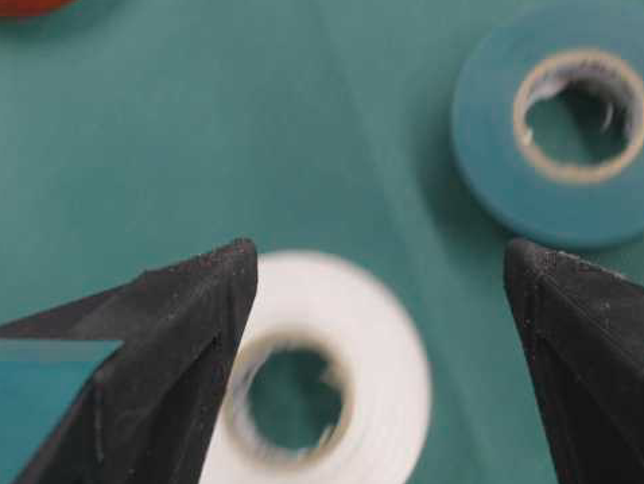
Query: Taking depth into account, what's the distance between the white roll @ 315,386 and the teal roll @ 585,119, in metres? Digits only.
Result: 0.112
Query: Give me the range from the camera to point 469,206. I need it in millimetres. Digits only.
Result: 252
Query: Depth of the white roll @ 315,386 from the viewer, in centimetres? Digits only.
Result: 24.9
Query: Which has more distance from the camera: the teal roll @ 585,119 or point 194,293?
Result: teal roll @ 585,119
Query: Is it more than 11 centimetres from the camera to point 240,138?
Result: yes
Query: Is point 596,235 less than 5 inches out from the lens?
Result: no
